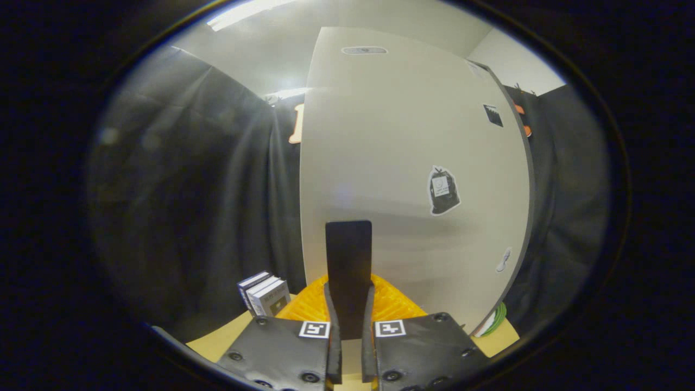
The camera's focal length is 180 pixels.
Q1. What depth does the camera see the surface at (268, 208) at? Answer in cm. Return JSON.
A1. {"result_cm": 87.9}

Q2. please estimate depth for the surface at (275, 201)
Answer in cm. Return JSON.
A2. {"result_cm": 87.4}

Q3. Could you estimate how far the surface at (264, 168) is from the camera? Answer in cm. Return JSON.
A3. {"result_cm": 85.9}

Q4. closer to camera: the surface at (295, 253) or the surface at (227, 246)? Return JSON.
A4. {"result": "surface at (227, 246)"}

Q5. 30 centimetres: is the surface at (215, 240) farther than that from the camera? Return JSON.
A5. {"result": true}

